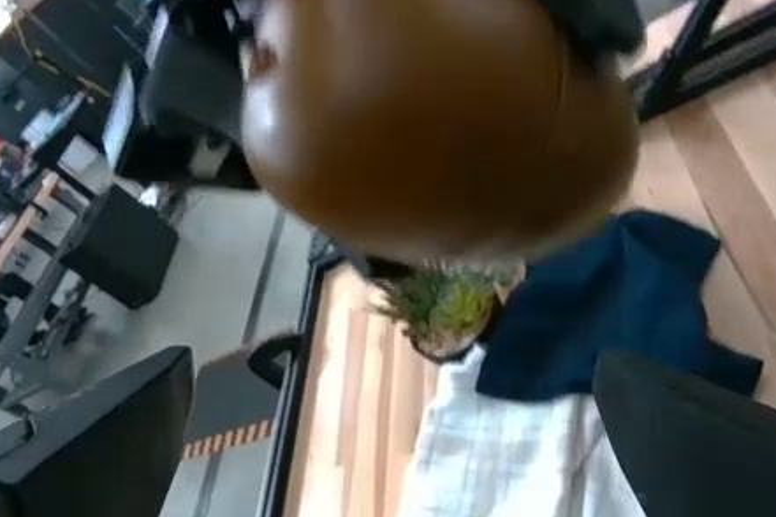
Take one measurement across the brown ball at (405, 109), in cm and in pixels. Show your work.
True size ≈ 5.7 cm
Edges: (243, 109), (632, 109)
Apparent size = 632 - 243 = 389 px
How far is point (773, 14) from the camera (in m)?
0.60
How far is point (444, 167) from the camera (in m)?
0.07
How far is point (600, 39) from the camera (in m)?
0.07
